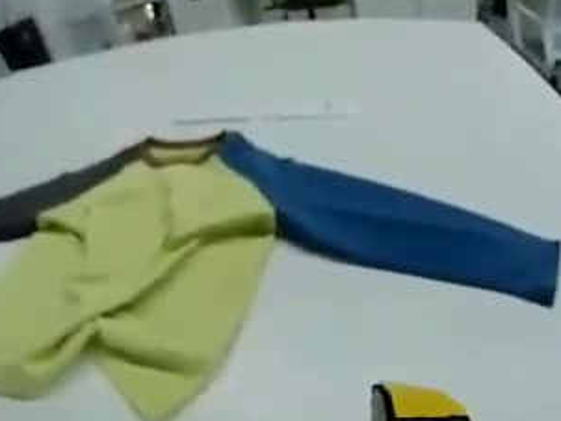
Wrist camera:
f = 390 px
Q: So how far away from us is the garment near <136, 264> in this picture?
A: 0.354 meters
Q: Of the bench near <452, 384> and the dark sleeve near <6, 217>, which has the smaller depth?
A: the bench
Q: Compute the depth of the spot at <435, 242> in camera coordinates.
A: 0.372 meters
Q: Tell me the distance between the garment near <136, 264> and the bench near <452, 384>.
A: 0.302 meters
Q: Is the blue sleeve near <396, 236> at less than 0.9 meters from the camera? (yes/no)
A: yes
